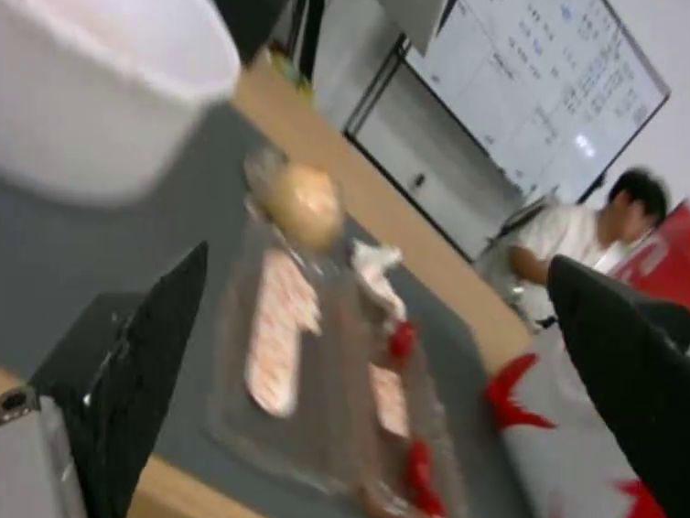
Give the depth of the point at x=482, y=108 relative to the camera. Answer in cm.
About 293.2cm
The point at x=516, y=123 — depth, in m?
About 2.988m
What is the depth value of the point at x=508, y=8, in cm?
About 269.2cm
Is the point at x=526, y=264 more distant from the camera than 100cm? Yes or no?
Yes
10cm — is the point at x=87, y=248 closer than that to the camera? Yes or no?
No
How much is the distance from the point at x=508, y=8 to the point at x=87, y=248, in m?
About 2.902m
